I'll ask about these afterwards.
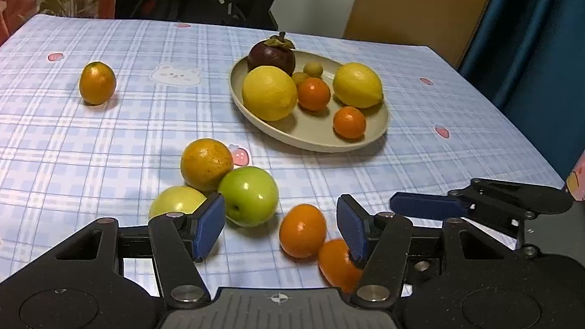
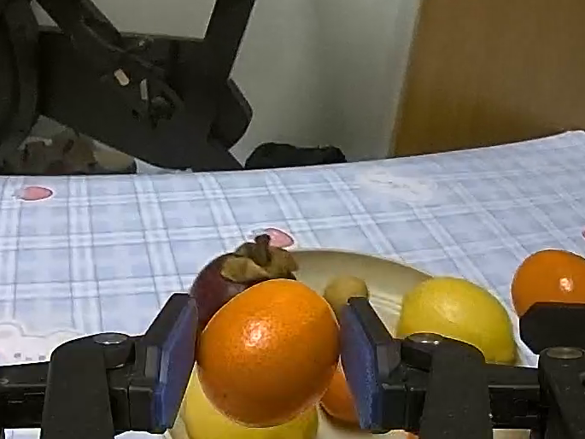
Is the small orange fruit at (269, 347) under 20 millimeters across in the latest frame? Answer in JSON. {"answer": false}
